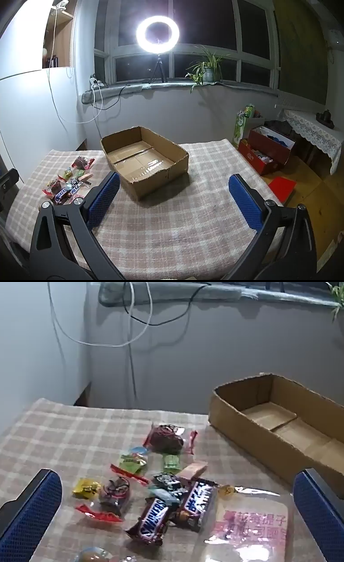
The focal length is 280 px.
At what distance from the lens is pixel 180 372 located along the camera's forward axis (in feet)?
2.862

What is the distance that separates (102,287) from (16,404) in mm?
467

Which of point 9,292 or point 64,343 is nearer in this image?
point 9,292

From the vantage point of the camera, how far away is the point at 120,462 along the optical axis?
37.2 centimetres

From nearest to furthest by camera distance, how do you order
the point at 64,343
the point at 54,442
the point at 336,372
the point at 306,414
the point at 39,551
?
the point at 39,551
the point at 54,442
the point at 306,414
the point at 64,343
the point at 336,372

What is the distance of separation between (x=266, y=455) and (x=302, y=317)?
60.3cm

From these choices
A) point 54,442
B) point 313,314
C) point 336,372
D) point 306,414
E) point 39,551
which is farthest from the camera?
point 336,372

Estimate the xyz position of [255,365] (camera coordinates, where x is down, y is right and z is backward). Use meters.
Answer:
(-0.179, 0.269, -0.843)

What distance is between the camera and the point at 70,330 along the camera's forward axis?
677 millimetres

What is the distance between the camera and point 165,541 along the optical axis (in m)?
0.273

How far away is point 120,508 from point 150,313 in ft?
2.090

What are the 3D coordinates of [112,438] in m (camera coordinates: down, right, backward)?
(0.027, -0.094, -0.425)

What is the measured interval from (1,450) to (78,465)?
0.136 meters

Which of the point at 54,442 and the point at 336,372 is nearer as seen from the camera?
the point at 54,442

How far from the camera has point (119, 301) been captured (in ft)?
2.459

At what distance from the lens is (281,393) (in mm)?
507

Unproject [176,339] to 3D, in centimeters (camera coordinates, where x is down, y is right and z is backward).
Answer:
(-25.0, 1.5, -81.8)

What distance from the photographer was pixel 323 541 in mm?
78

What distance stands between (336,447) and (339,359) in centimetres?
57.3

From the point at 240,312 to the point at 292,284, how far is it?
91.7 centimetres

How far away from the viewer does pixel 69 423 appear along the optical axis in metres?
0.449

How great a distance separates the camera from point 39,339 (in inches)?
20.26

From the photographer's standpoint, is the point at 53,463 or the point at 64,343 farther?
the point at 64,343
